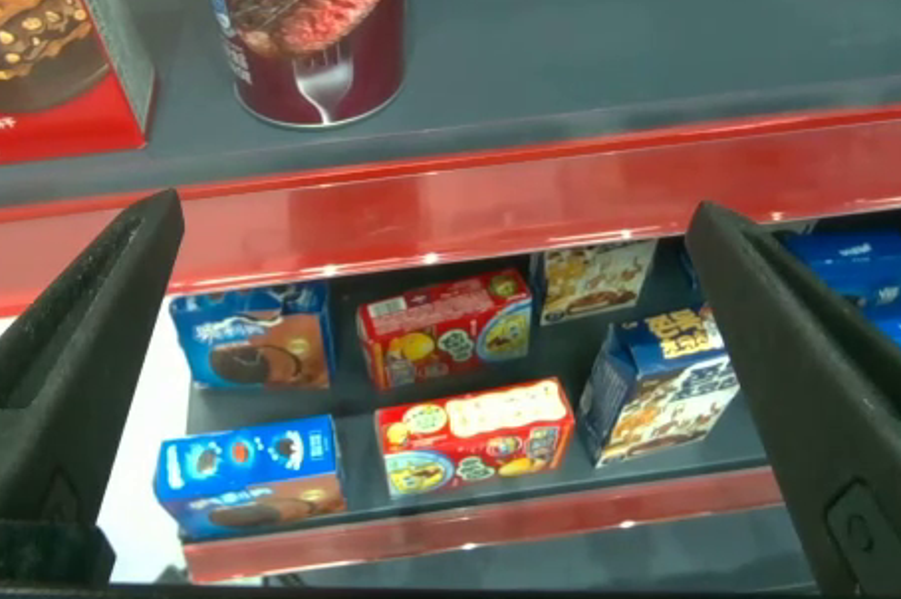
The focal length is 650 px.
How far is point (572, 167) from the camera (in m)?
0.207
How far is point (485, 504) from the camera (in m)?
0.479
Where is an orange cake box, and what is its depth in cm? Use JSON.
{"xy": [459, 439], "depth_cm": 44.2}
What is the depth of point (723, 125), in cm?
20.9
